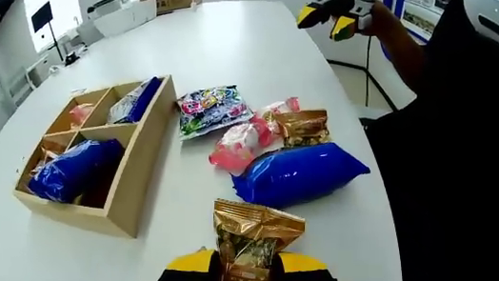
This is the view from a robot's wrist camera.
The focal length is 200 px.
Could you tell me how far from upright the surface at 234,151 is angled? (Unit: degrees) 76 degrees
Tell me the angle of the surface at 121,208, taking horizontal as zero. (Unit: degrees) 88 degrees
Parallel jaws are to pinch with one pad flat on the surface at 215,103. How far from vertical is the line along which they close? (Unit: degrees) 11 degrees
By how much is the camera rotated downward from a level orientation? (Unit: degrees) 45 degrees
